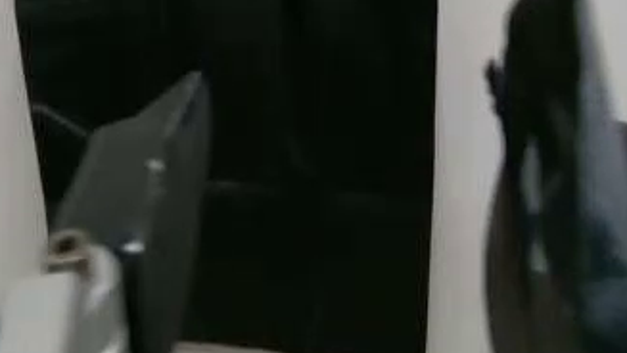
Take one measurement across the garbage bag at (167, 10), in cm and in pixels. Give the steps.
Physical span ≈ 30.3 cm
Edges: (16, 10), (436, 10)
Apparent span = 436 - 16 = 420 px
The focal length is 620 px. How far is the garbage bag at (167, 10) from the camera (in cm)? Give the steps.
Depth = focal length × physical span / apparent span = 620 × 30.3 / 420 = 44.7 cm
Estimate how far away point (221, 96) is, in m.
0.47
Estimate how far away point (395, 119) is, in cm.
45.7
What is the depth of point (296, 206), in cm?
48.5
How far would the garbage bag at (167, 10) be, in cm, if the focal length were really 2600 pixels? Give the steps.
Depth = focal length × physical span / apparent span = 2600 × 30.3 / 420 = 187.6 cm
